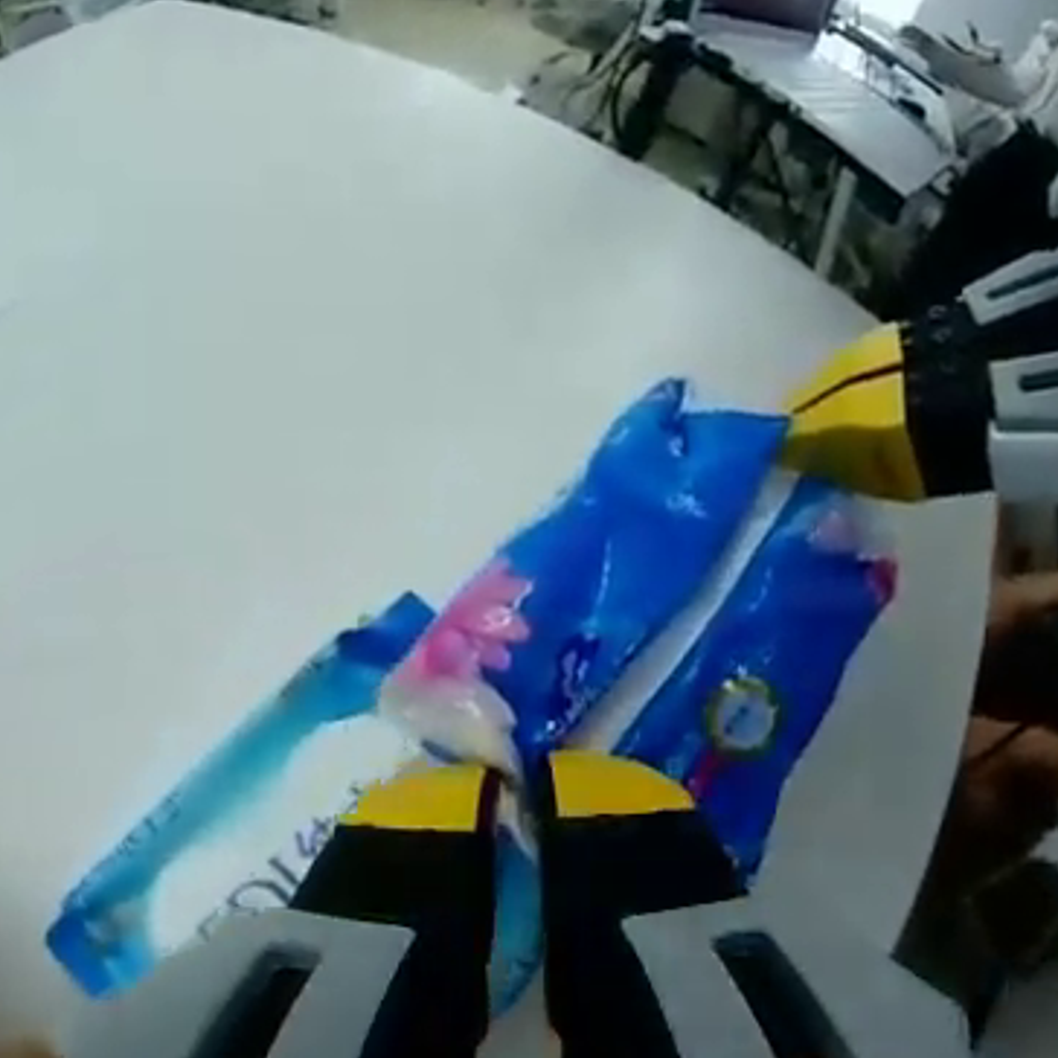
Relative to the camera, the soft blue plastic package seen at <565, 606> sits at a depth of 11.9 cm.
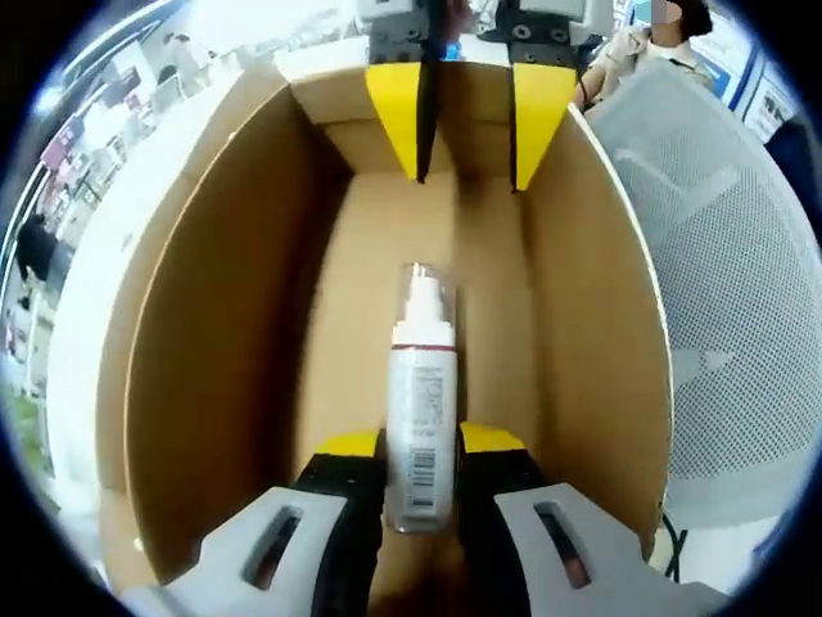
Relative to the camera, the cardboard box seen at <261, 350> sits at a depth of 12.3 cm.
